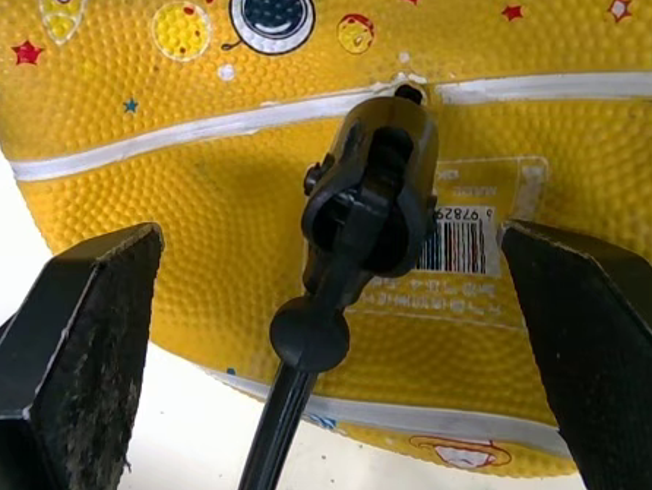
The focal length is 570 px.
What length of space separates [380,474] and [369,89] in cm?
12.1

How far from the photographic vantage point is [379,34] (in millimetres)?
111

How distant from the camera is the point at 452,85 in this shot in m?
0.11

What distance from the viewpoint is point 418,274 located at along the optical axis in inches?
4.74

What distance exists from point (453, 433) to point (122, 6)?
10.4cm

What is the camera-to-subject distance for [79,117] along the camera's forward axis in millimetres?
117

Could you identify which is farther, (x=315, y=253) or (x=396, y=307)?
(x=396, y=307)

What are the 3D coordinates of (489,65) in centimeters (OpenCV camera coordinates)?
(3.0, -3.3, 10.7)

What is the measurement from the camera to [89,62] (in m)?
0.11

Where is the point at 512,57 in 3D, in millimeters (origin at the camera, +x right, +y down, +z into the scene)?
(33, -33, 103)

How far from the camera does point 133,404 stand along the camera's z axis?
0.285 feet

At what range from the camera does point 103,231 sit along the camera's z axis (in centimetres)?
12.5

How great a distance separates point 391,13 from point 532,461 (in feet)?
0.28

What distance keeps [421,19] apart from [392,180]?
3.6 centimetres

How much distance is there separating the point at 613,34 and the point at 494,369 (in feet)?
0.20

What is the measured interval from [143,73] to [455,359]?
85 mm

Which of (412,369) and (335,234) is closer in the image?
(335,234)

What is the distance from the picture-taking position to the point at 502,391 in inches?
4.37

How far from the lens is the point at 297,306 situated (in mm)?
99

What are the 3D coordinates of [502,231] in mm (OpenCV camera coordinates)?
(33, -3, 112)

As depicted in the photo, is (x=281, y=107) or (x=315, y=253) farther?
(x=281, y=107)
